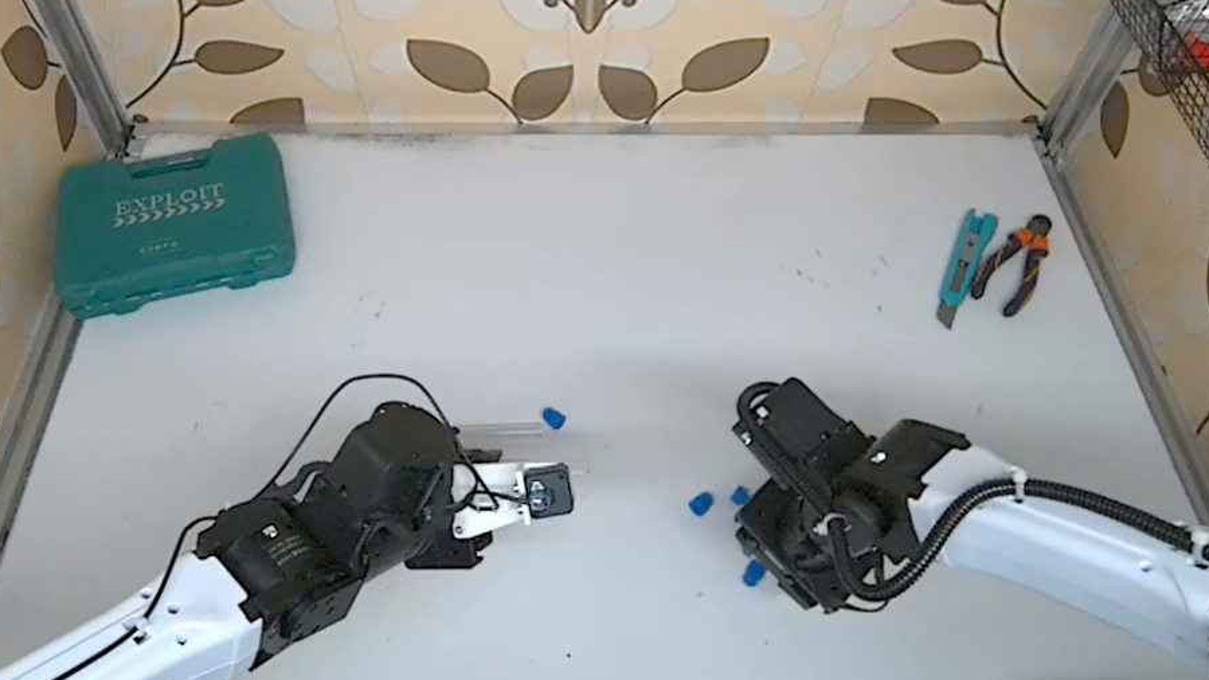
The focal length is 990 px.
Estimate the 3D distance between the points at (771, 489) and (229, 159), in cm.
71.8
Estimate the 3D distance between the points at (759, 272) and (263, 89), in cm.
63.7
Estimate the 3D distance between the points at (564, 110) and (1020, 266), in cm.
55.3
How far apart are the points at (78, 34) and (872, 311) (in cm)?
94.1
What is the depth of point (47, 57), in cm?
113.0
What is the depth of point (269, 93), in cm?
123.5
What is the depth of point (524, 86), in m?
1.220
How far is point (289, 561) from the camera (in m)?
0.576
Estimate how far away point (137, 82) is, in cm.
121.7
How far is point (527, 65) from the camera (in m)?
1.192
